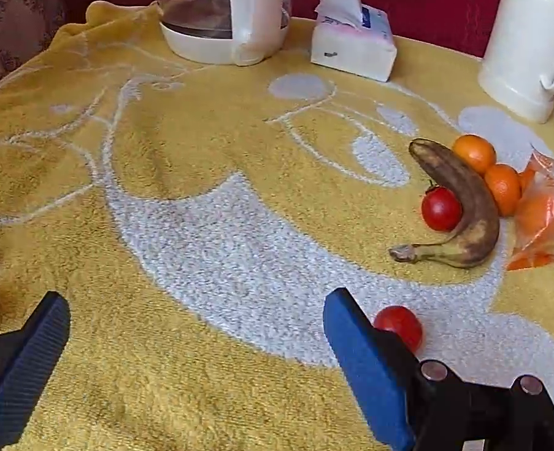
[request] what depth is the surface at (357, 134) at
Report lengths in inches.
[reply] 11.8 in
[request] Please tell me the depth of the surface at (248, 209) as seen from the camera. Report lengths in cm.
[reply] 23.6 cm
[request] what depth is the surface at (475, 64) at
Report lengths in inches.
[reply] 18.6 in
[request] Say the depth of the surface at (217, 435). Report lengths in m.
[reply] 0.145 m
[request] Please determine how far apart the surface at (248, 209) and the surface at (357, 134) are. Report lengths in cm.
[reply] 12.5 cm
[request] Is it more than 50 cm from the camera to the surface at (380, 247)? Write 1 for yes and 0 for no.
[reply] 0
